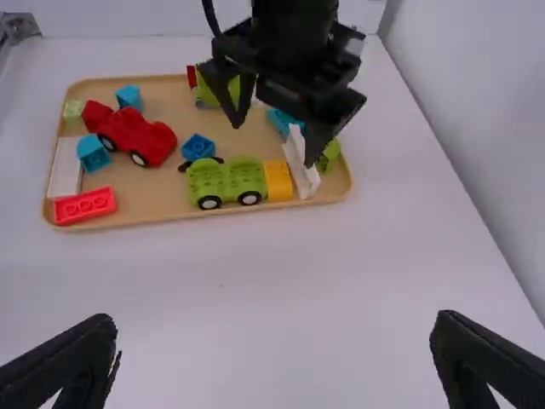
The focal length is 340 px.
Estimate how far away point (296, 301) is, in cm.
36.1
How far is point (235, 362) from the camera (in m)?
0.323
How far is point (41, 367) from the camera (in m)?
0.067
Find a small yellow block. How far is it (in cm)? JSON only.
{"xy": [277, 170], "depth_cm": 43.1}
